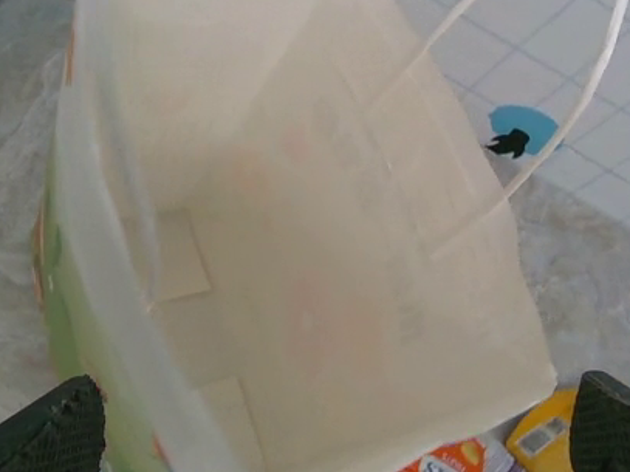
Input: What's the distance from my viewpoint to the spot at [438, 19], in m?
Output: 0.575 meters
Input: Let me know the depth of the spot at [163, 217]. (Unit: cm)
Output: 46.5 centimeters
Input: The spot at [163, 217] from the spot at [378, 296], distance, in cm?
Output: 21.6 centimeters
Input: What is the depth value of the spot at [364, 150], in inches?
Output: 11.8 inches
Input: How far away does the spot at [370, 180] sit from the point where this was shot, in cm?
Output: 30.3 centimeters
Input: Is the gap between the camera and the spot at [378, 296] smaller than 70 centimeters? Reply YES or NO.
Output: YES
